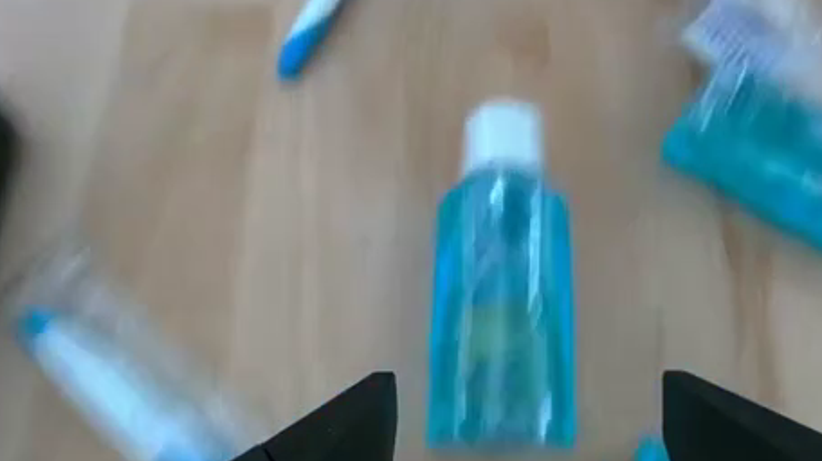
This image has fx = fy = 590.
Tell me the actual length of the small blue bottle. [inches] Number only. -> 3.6
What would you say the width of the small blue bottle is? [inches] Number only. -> 1.4
